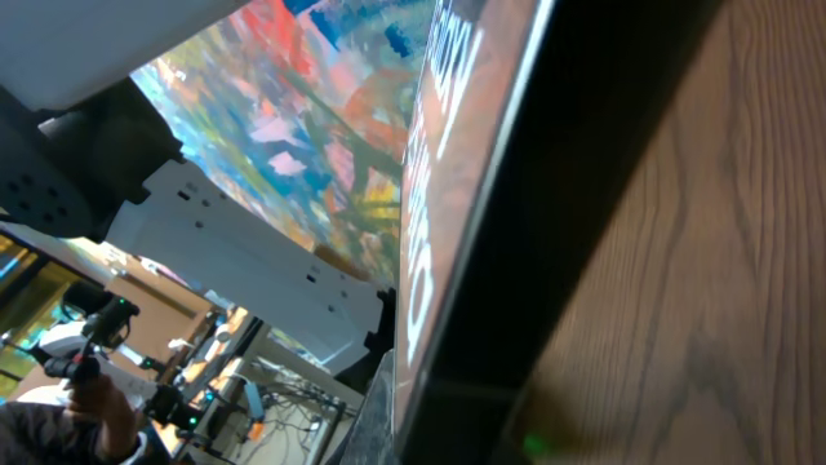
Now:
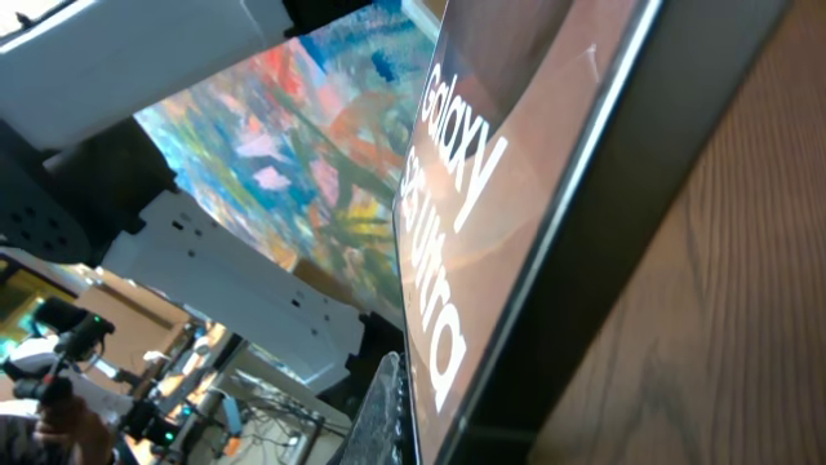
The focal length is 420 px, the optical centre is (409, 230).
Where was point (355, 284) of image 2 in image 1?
[373, 270]
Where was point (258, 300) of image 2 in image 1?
[270, 275]
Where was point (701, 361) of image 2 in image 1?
[756, 336]
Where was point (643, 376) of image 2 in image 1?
[687, 354]
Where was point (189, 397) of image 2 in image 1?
[211, 382]
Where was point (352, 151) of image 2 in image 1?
[368, 133]
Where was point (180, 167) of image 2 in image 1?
[195, 154]
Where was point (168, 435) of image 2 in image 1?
[192, 420]
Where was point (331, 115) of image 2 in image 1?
[345, 95]
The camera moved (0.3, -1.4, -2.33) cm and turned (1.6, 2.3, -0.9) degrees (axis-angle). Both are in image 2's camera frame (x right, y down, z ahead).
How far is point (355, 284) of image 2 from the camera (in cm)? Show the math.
Same point in image 1: (373, 270)
Lens distortion: small
Without the rotation = (373, 270) rotated by (-1.6, -2.3, 0.9) degrees = (355, 281)
Parallax in y = 281 - 284 = -3 px, too small to triangulate
Depth by eye: about 163.8 cm
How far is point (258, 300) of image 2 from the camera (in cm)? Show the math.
Same point in image 1: (270, 275)
Lens distortion: small
Without the rotation = (270, 275) rotated by (-1.6, -2.3, 0.9) degrees = (250, 285)
Parallax in y = 285 - 300 = -15 px
Pixels from centre = 285 - 230 = 55 px
Depth = (focal length * move down - pixels from centre * move ahead) / parallax = (420 * (-1.4) - 55 * (-2.33)) / (-15) = (-588 - (-128.15)) / (-15) = -459.85 / (-15) = 30.7 cm
